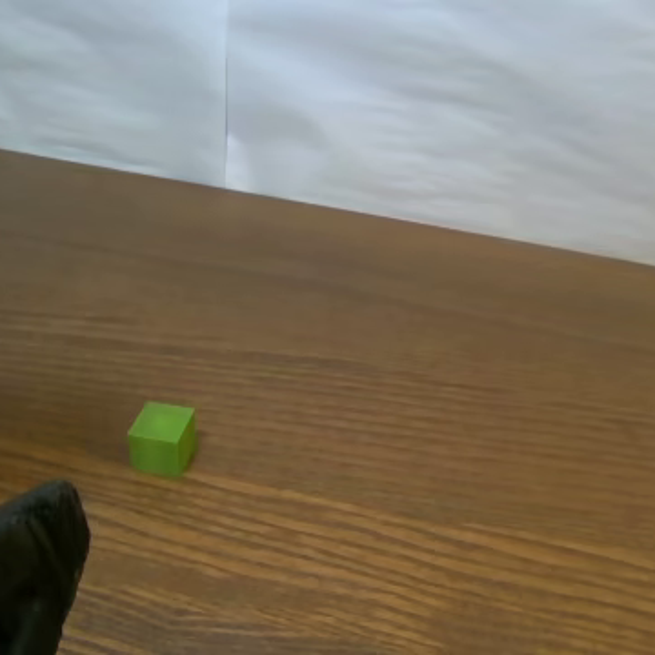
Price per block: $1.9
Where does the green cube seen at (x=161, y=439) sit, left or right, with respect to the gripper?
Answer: left
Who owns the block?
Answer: The photo doesn't show who owns the block.
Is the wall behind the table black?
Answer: No, it's white
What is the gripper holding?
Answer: Nothing
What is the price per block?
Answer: The price per block is $1.9.
